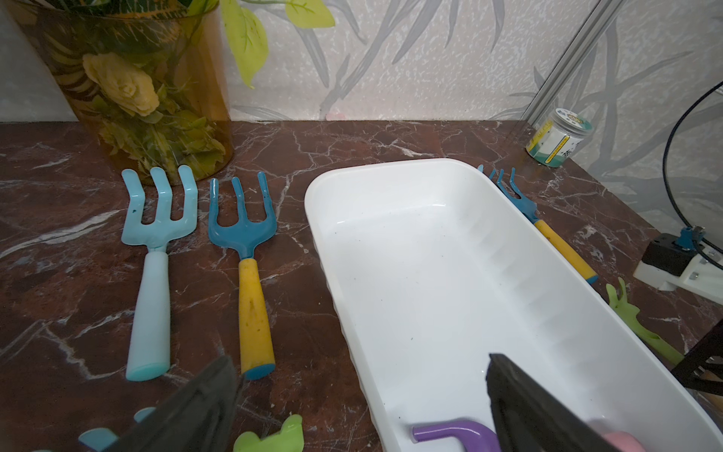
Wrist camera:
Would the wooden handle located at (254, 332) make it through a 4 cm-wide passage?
Yes
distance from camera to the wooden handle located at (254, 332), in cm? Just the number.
20.9
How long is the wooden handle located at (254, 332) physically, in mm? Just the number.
101
